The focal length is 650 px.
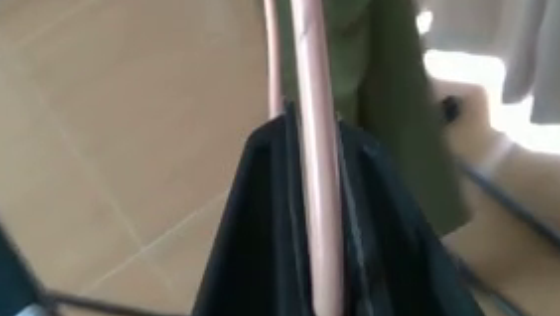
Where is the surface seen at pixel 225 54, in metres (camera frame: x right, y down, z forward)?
(-0.126, -0.237, 1.502)

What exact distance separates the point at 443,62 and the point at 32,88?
0.994 m

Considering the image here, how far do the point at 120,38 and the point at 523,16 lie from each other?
38.39 inches

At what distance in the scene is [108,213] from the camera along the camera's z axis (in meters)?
1.347

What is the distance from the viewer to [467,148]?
48.13 inches

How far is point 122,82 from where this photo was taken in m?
1.540

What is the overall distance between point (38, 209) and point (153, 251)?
31.5 centimetres

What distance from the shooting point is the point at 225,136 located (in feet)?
4.515

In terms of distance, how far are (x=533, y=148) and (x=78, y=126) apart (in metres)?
0.980

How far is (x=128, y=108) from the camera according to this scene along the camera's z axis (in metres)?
1.490

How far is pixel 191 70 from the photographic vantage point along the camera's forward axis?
4.929 feet

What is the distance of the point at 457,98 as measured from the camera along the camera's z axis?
4.217 feet

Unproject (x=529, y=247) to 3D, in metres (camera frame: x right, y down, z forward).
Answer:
(0.416, 0.150, 1.088)

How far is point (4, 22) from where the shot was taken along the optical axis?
1.783m

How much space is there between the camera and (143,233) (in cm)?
129.7

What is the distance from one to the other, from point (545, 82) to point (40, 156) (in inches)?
42.38

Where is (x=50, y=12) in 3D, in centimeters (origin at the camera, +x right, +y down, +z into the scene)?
(-62.5, -39.4, 175.3)
